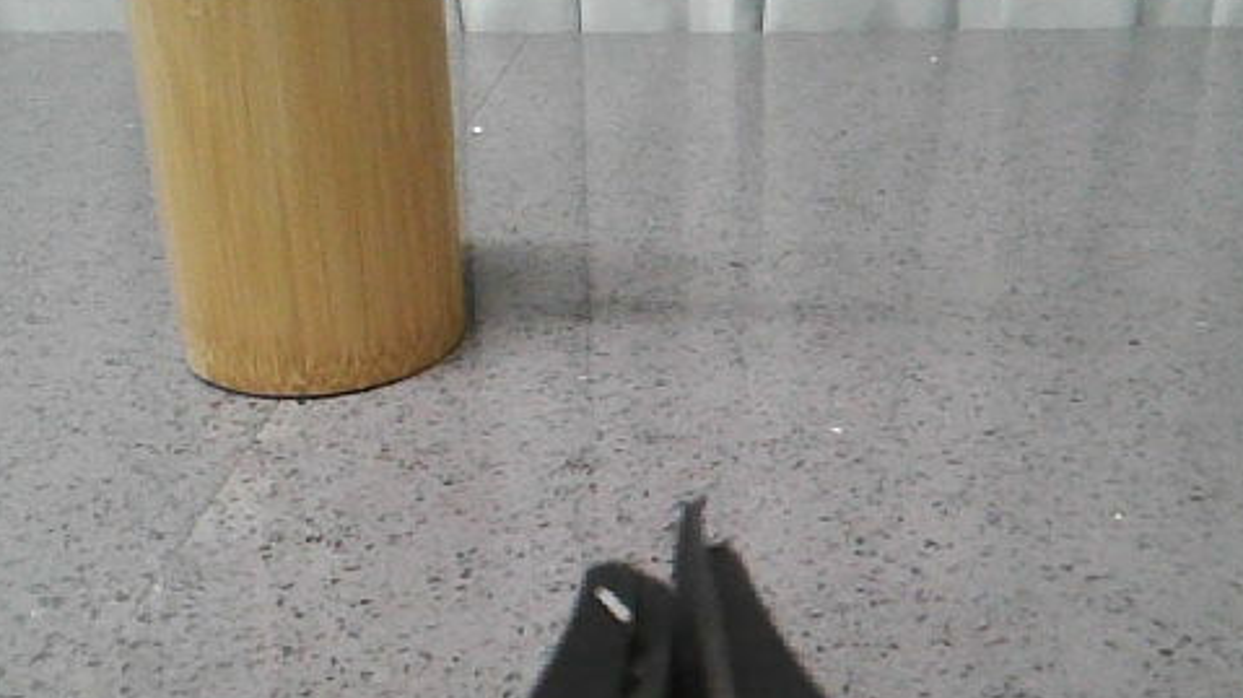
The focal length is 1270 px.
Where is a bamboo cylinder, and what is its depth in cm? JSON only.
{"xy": [304, 120], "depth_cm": 31.5}
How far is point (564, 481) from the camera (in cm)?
30.4
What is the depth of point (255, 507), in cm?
29.7
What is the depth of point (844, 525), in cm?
28.5
